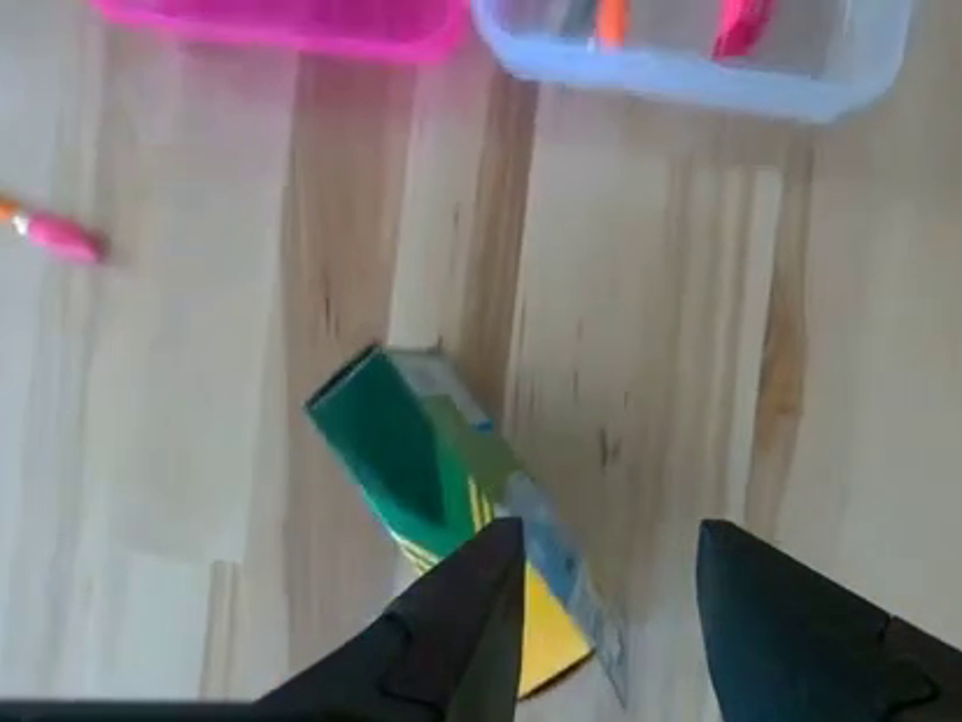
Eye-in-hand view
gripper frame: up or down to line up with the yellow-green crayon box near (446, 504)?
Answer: down
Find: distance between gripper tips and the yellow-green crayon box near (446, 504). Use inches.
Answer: 3.9in
